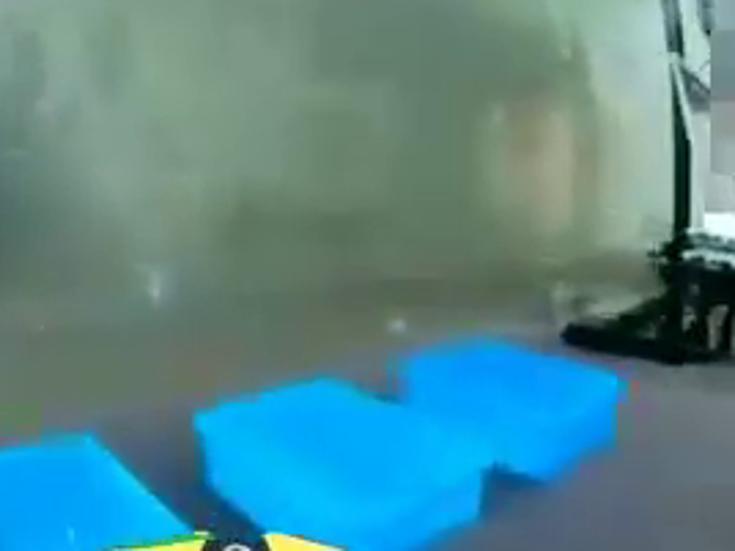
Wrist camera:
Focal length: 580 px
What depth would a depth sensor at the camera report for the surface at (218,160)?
55.5 centimetres
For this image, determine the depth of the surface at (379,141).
70.1 centimetres
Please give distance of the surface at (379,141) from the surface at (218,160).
22.4 centimetres
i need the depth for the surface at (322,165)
64.3 centimetres
